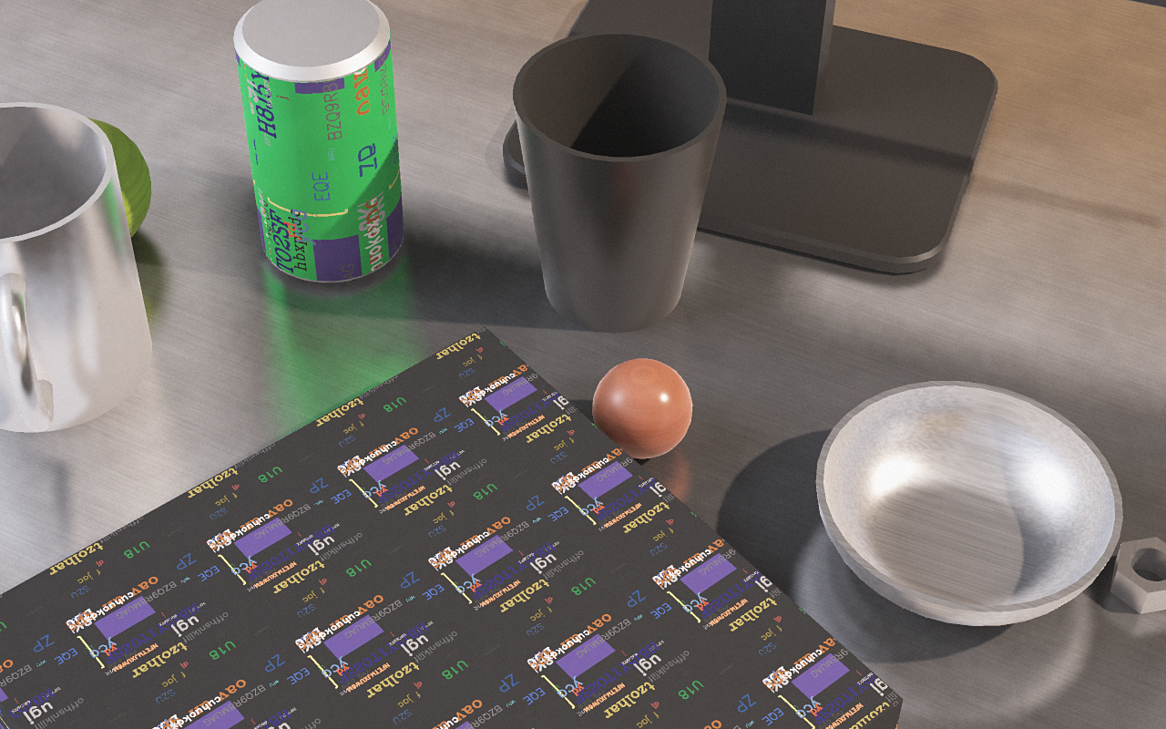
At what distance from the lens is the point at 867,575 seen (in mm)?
738

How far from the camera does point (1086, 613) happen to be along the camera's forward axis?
2.516 feet

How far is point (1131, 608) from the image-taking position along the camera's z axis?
769 mm

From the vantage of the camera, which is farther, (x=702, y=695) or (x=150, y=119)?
(x=150, y=119)

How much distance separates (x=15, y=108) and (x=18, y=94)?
0.19 metres

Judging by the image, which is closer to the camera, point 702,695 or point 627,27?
point 702,695

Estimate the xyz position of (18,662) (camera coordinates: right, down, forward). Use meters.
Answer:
(-0.200, 0.106, 0.692)

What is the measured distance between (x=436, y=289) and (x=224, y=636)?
0.24m

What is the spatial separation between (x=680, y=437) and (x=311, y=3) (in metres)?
0.24

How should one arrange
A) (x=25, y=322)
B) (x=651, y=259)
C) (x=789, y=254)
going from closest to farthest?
(x=25, y=322)
(x=651, y=259)
(x=789, y=254)

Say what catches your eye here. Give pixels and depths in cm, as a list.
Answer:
- mug (64, 273): 77.4 cm
- can (322, 135): 82.7 cm

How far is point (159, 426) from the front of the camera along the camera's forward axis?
0.83 meters

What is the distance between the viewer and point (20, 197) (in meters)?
0.84

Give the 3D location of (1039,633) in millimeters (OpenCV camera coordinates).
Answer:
(177, 105, 760)

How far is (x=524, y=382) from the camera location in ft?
2.60

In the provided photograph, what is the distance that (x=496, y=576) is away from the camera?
72.2 centimetres

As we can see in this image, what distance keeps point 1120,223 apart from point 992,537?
21.6cm

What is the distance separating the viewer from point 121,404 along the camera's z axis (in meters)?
0.84
